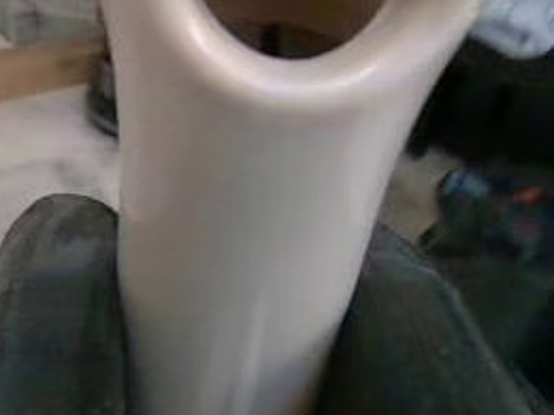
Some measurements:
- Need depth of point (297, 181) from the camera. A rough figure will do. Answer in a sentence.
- From the lens, point (297, 181) is about 6 centimetres away.
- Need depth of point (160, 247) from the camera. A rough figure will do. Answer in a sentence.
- From the lens, point (160, 247) is about 7 centimetres away.
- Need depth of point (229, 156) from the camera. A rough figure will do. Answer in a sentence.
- From the lens, point (229, 156) is about 6 centimetres away.
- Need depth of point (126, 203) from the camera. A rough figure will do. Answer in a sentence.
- From the lens, point (126, 203) is about 7 centimetres away.
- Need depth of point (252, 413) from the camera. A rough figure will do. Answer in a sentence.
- From the lens, point (252, 413) is about 8 centimetres away.
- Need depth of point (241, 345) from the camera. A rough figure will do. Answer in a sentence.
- From the lens, point (241, 345) is about 7 centimetres away.
